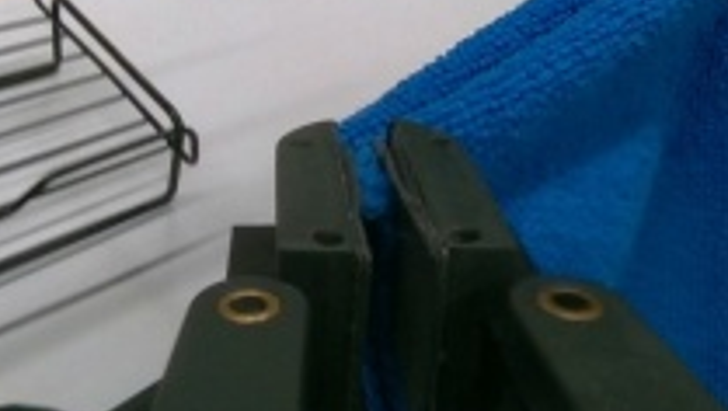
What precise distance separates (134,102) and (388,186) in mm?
273

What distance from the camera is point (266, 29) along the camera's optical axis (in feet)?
1.41

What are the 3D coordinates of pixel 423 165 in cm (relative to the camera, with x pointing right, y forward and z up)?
(0.7, 9.1, 0.5)

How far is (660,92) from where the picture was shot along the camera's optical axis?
14.4 cm

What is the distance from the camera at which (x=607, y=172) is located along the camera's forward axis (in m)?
0.14

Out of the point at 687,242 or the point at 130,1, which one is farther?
the point at 130,1

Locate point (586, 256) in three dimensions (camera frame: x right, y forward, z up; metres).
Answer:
(0.037, 0.133, -0.008)

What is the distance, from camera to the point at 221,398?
0.06m

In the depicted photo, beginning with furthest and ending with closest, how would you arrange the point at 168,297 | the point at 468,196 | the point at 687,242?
the point at 168,297, the point at 687,242, the point at 468,196

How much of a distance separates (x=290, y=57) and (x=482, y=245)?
0.35m

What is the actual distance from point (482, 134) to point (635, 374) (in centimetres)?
4.8

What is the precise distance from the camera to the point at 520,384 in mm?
71

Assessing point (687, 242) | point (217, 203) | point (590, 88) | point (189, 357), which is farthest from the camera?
point (217, 203)

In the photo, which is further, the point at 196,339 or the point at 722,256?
the point at 722,256

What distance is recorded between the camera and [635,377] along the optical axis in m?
0.06

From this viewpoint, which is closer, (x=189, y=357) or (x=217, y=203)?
(x=189, y=357)

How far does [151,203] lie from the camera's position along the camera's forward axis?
311mm

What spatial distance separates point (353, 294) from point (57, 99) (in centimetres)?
31.0

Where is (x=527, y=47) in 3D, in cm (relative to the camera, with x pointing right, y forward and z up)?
(2.5, 11.9, 2.5)

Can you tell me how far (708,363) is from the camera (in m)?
0.18

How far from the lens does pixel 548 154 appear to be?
120 millimetres

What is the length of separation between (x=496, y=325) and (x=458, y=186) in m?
0.02

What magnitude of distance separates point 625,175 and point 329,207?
0.07 m
